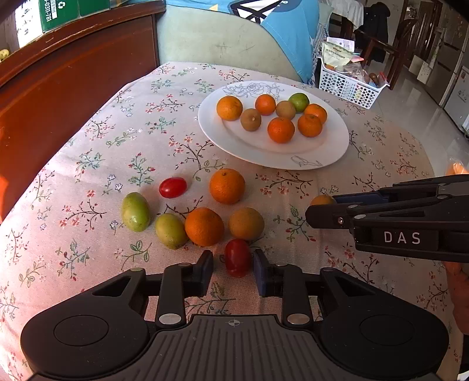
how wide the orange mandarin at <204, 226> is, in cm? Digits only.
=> 2.9
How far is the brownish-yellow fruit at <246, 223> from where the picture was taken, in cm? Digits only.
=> 16.7
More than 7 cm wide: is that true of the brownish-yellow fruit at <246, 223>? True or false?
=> false
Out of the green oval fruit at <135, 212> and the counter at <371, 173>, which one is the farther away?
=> counter
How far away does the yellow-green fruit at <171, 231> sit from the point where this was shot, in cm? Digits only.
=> 16.4
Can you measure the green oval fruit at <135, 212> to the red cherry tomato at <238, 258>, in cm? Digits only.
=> 9.2
